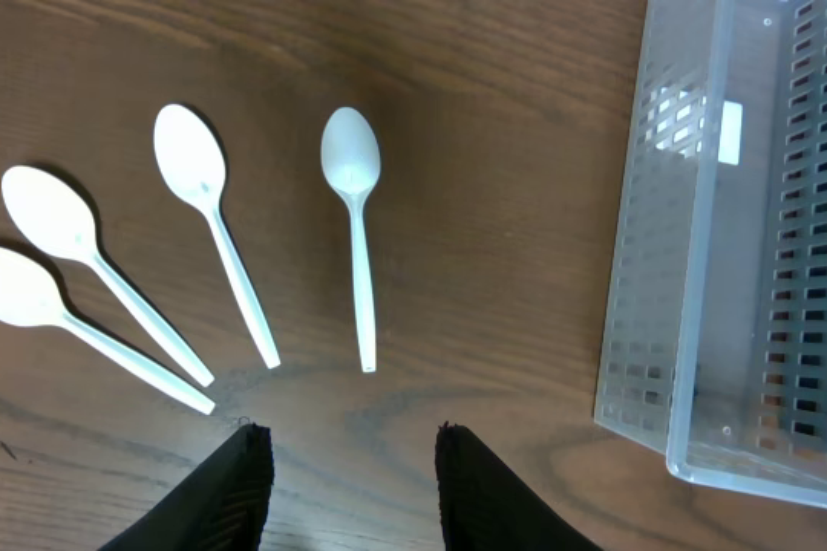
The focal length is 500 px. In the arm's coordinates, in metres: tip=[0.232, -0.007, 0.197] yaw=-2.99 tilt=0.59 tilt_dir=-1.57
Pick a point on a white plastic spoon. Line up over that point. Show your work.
White plastic spoon: at (49, 211)
Where the gripper would land: (312, 376)
Error right in the image ≈ -0.157 m
Error up in the image ≈ 0.096 m
Image right, in the arm's axes = (cos(yaw), sin(yaw)) = (cos(-2.99), sin(-2.99)) = (-0.989, -0.151)
Image up, in the arm's axes = (-sin(yaw), cos(yaw)) = (0.151, -0.989)
Move = error right × image right + error up × image up = -0.157 × (-0.989, -0.151) + 0.096 × (0.151, -0.989) = (0.170, -0.071) m
New position = tip + move = (0.232, -0.007) + (0.170, -0.071) = (0.402, -0.078) m
Distance to move = √(0.170² + (-0.071)²) = 0.184 m
Lined up before moving (within 0.02 m)? 0.184 ≥ 0.02, so no
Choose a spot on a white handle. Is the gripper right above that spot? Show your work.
White handle: at (135, 361)
Where the gripper would land: (312, 376)
Error right in the image ≈ -0.104 m
Error up in the image ≈ 0.008 m
Image right, in the arm's axes = (cos(yaw), sin(yaw)) = (cos(-2.99), sin(-2.99)) = (-0.989, -0.151)
Image up, in the arm's axes = (-sin(yaw), cos(yaw)) = (0.151, -0.989)
Move = error right × image right + error up × image up = -0.104 × (-0.989, -0.151) + 0.008 × (0.151, -0.989) = (0.104, 0.008) m
New position = tip + move = (0.232, -0.007) + (0.104, 0.008) = (0.336, 0.001) m
Distance to move = √(0.104² + 0.008²) = 0.104 m
Lined up (within 0.02 m)? 0.104 ≥ 0.02, so no
